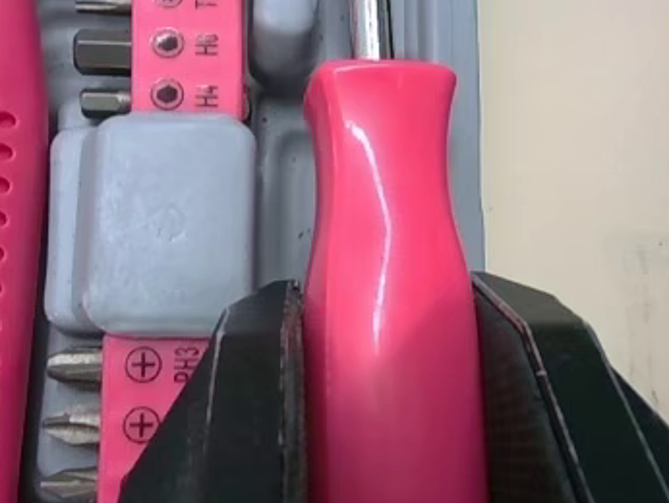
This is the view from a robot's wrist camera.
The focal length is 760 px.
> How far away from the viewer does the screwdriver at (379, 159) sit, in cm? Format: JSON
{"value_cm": 9.2}
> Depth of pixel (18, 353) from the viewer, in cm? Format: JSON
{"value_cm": 9.8}
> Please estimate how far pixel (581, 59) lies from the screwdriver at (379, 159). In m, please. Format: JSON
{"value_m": 0.061}
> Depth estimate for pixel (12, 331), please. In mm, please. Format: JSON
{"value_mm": 97}
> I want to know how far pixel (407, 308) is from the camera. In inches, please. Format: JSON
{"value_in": 3.3}
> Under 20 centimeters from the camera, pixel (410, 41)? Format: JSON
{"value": true}
